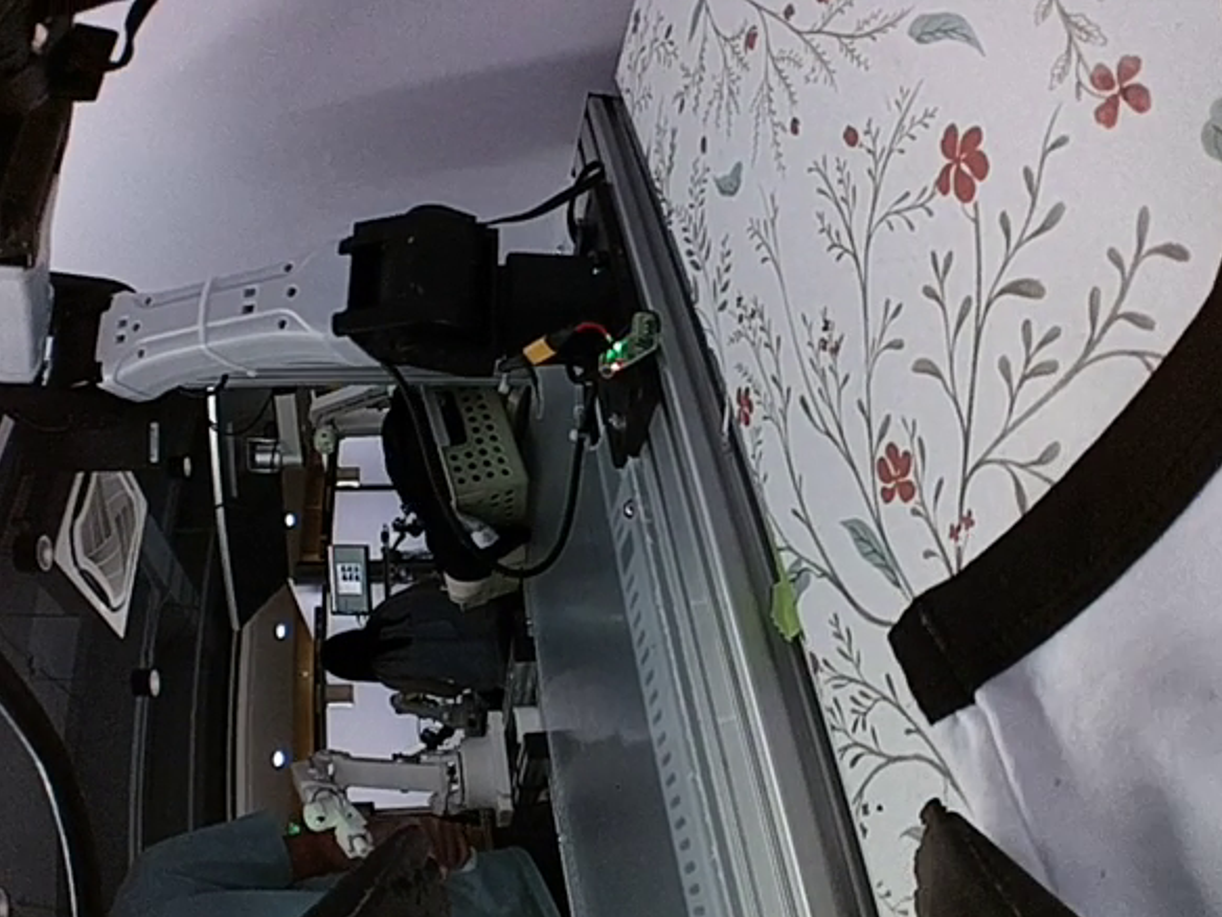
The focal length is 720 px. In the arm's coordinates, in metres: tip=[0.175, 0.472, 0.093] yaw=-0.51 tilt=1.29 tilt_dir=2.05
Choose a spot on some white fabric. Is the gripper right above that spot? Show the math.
White fabric: pixel (1151, 756)
Spot straight below the gripper: (1058, 771)
Error right in the picture ≈ 0.023 m
Error up in the picture ≈ 0.007 m
Picture right, in the arm's axes = (cos(yaw), sin(yaw)) = (cos(-0.51), sin(-0.51)) = (0.873, -0.488)
Picture up, in the arm's axes = (-sin(yaw), cos(yaw)) = (0.488, 0.873)
Move = error right · picture right + error up · picture up = 0.023 · (0.873, -0.488) + 0.007 · (0.488, 0.873) = (0.023, -0.005) m
New position = tip + move = (0.175, 0.472) + (0.023, -0.005) = (0.198, 0.467) m
Distance to move = √(0.023² + (-0.005)²) = 0.024 m
Lined up (within 0.02 m)? 0.024 ≥ 0.02, so no
